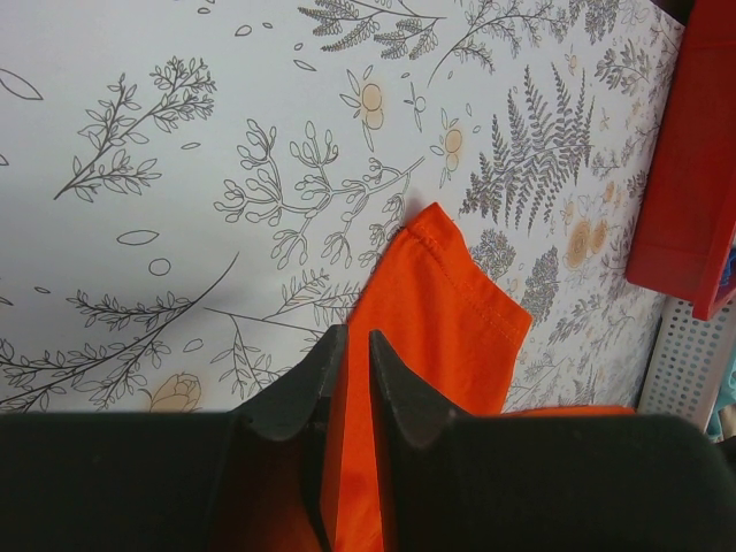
how far away is pixel 177,370 from pixel 74,389
I need it in m.
Answer:
0.030 meters
What's nearer the camera in this picture, pixel 177,370 or pixel 109,520?
Answer:
pixel 109,520
I need to know which is nearer the camera, pixel 74,389 or pixel 453,105.
Answer:
pixel 74,389
need distance pixel 25,159 to pixel 107,145
I need it in m.
Answer:
0.019 meters
What's the z-distance of pixel 25,159 from the camera? I need it in m.
Answer:
0.109 meters
Give me the depth of pixel 107,145. I need it in m.
Answer:
0.120 meters
